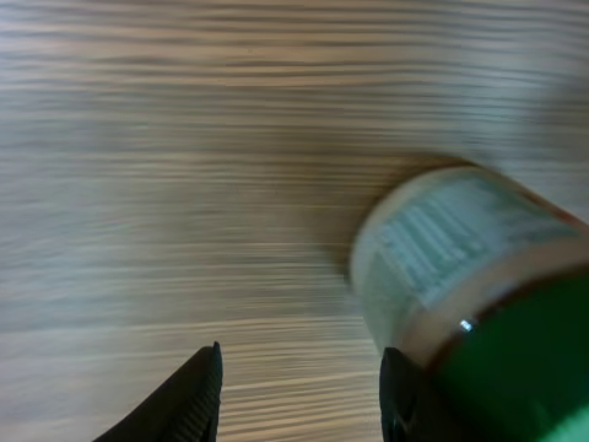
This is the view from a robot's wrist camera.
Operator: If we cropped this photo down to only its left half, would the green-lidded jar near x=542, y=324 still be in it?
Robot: no
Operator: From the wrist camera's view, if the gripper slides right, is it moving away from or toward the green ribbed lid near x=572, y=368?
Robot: toward
